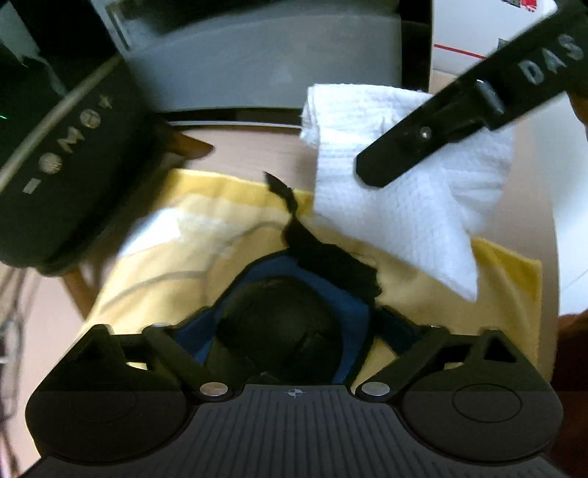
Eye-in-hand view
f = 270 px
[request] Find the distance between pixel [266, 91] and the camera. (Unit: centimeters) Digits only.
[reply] 21.5
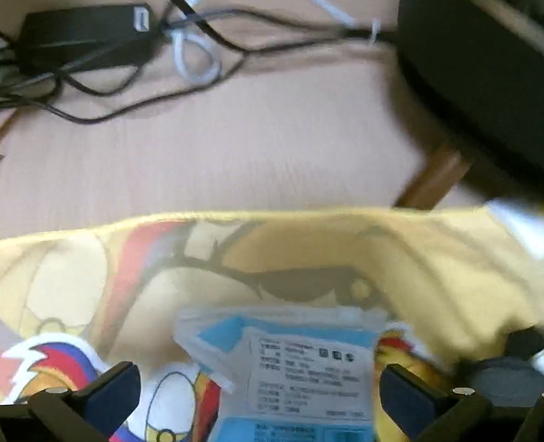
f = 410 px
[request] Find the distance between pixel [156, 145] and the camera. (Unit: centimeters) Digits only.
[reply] 26.6
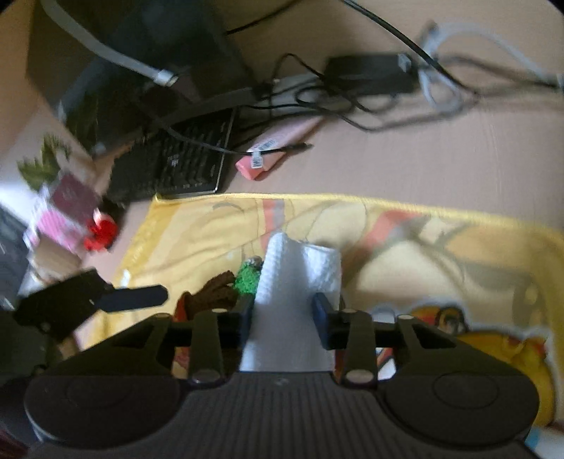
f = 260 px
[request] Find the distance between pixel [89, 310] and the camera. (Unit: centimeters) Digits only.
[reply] 15.4
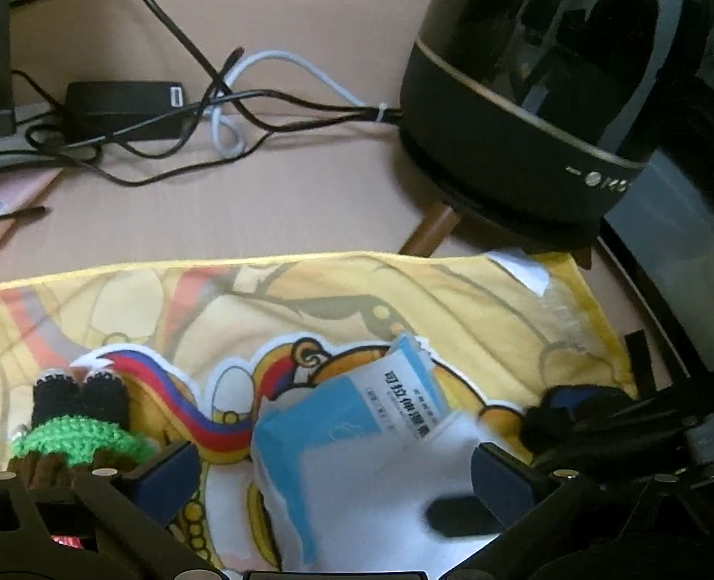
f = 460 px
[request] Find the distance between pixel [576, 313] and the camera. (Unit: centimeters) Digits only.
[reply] 37.6
